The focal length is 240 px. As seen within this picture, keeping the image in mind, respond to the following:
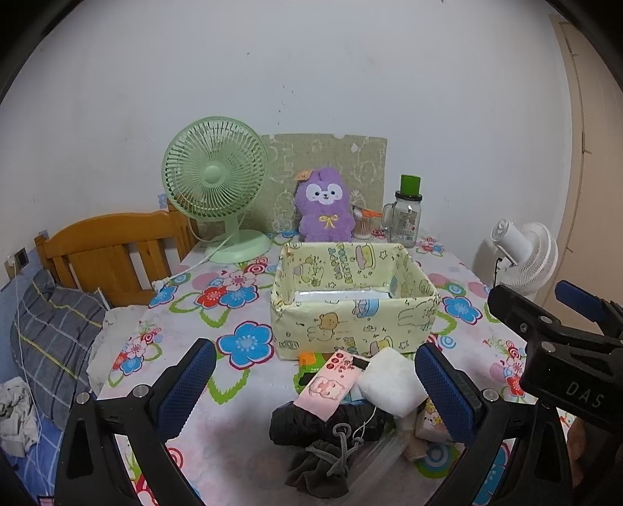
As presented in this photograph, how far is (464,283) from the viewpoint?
445 millimetres

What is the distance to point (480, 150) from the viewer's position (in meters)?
0.59

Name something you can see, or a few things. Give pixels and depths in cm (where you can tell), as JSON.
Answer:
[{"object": "cord", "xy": [338, 463]}, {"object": "purple plush", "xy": [325, 206], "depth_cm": 55.6}, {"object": "green fan", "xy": [216, 182], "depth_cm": 39.6}, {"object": "pale yellow cartoon-print box", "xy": [352, 323], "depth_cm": 25.5}, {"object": "dark grey cloth", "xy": [319, 465], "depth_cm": 14.5}, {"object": "pink tissue pack", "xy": [331, 385], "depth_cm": 22.5}]

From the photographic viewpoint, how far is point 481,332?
1.043ft

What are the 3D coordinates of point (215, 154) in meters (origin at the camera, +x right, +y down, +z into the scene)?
(-0.180, -0.216, 0.376)

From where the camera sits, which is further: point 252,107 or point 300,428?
point 252,107

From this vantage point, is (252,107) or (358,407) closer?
(358,407)

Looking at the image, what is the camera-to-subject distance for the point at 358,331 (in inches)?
10.33

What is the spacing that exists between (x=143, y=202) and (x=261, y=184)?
1.486 feet

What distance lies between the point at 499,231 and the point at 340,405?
0.77 meters

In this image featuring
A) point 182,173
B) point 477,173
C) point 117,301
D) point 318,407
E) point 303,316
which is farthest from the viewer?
point 117,301

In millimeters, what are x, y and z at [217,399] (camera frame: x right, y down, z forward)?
(-114, 150, 236)

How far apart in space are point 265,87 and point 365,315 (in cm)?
61.0

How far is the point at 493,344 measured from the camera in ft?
0.95

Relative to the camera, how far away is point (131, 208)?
0.59 meters

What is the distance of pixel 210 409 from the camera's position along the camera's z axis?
224mm

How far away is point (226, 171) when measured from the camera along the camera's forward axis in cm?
39.2

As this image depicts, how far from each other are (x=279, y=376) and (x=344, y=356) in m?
0.08
